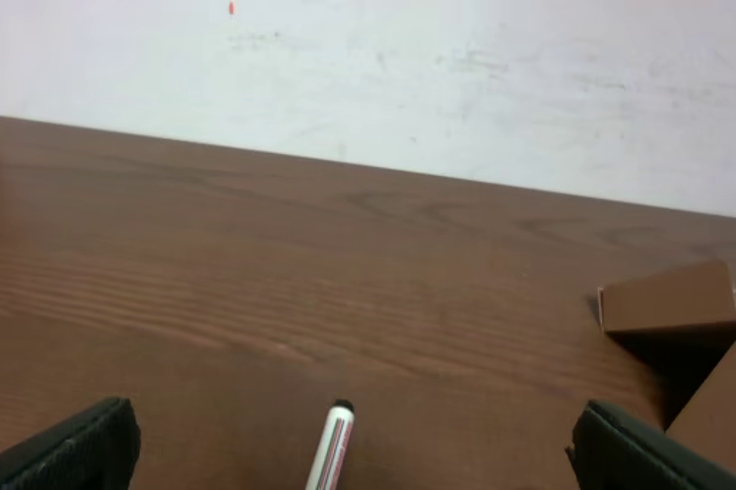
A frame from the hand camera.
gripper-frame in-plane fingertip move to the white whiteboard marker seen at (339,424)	Left: 6 mm and down: 131 mm.
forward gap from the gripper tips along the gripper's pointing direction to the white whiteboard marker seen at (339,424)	129 mm.
